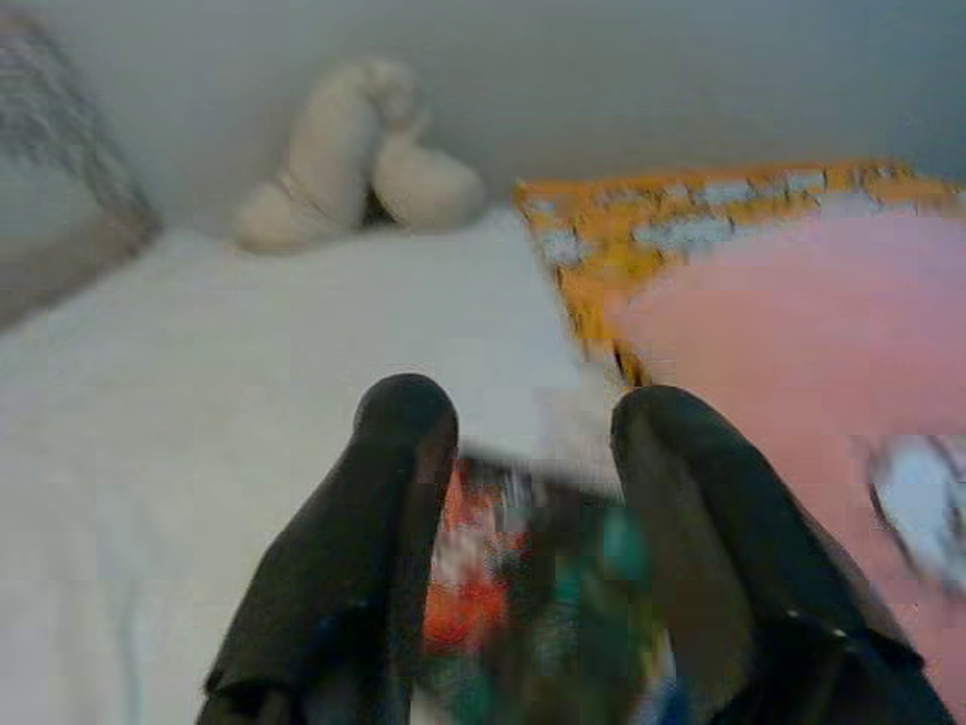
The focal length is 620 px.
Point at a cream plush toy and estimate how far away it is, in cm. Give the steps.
Location: (359, 124)
Edge pixels: (337, 70), (361, 222)
Size in the image = √((361 − 337)² + (222 − 70)²) = 154 px
True size ≈ 25.7 cm
Depth = focal length × true size ÷ size in the image = 620 × 25.7 ÷ 154 = 103.5 cm
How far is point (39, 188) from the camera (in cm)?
95.8
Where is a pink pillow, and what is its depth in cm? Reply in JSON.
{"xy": [820, 333], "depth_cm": 33.1}
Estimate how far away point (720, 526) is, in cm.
6.7
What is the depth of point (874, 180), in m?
1.092
